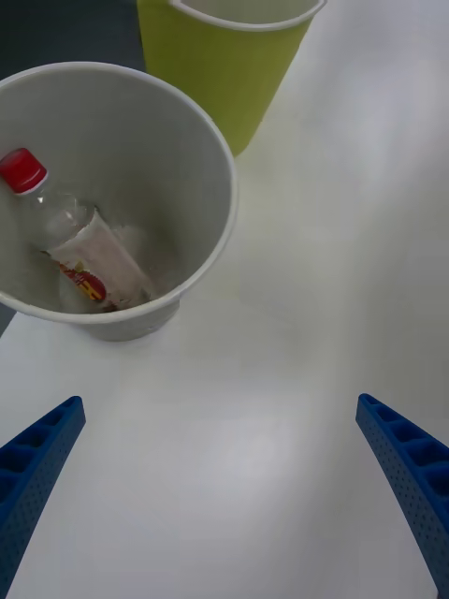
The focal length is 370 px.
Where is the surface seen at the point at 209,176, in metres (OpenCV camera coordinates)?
(-0.012, -0.107, 0.315)

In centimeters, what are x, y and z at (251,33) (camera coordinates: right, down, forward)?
(2.5, -24.3, 33.0)

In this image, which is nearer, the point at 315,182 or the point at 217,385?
the point at 217,385

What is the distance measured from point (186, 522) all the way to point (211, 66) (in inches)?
19.25

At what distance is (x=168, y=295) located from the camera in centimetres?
24.2

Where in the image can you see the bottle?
(84, 254)

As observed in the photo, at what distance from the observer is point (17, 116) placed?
287 mm

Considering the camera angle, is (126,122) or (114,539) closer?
(126,122)

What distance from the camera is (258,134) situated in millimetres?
585

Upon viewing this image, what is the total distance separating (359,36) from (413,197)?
1.152 ft

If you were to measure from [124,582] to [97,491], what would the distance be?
9.5cm

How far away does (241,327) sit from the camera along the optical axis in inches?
19.17

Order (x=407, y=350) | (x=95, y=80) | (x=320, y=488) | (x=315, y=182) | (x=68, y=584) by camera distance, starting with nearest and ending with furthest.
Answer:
(x=95, y=80) → (x=68, y=584) → (x=320, y=488) → (x=407, y=350) → (x=315, y=182)

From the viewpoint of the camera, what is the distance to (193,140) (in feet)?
1.021

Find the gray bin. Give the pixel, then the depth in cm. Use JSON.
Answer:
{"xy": [158, 168], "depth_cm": 36.8}

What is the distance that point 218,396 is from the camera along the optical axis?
45.6cm

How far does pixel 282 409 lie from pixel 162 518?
0.187 metres

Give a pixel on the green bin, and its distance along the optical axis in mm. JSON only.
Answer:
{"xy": [225, 75], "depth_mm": 380}

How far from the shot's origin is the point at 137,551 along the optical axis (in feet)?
1.294

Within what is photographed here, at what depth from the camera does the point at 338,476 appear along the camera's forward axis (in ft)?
1.484
